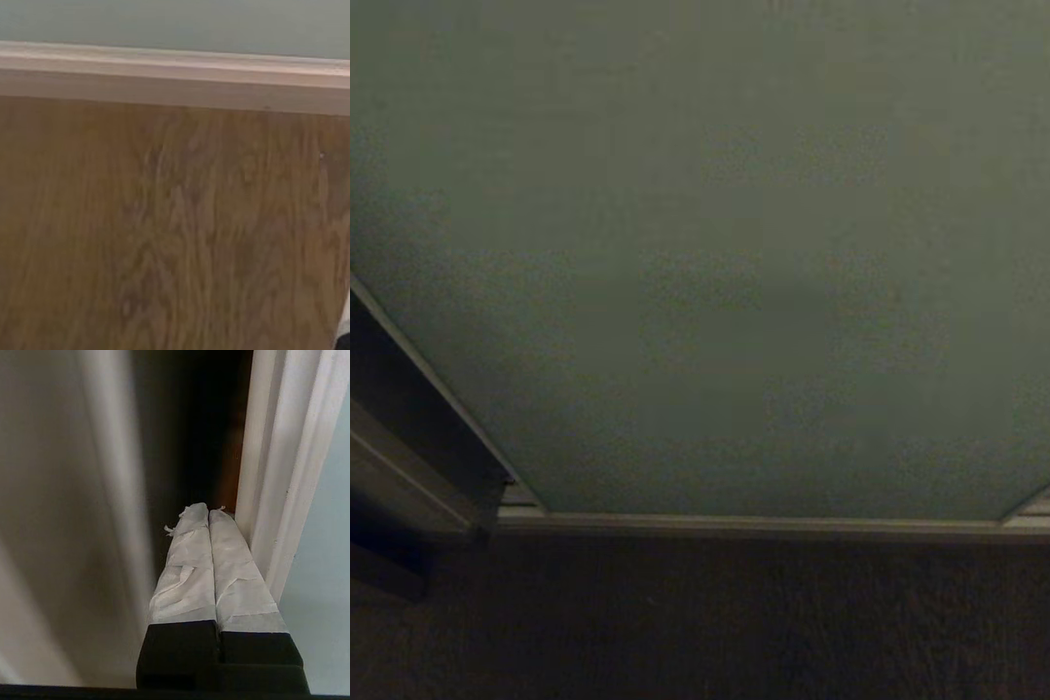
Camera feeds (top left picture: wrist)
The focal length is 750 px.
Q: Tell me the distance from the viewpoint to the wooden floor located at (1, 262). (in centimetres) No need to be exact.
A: 82 centimetres
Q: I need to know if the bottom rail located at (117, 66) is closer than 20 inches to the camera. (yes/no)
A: No
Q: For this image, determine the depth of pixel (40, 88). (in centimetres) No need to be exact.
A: 88 centimetres
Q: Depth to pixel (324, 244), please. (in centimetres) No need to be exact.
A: 75 centimetres
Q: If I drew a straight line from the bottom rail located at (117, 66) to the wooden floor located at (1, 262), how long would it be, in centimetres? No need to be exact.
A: 23 centimetres
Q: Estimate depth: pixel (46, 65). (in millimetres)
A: 844 millimetres
